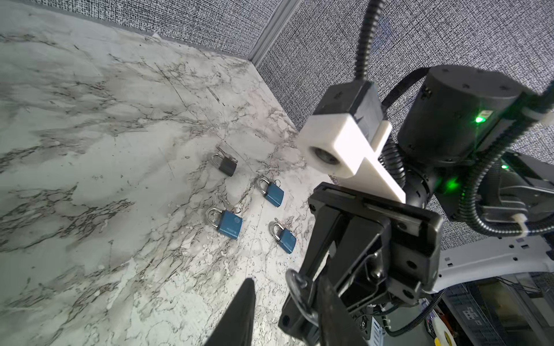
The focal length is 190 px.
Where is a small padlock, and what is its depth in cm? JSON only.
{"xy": [229, 225], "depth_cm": 31.8}
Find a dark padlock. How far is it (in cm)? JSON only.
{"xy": [228, 165], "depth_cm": 38.3}
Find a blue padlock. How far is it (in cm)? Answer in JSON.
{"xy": [285, 238], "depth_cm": 39.1}
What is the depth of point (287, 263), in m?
0.38
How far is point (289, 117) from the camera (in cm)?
78.3
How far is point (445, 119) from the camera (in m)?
0.15
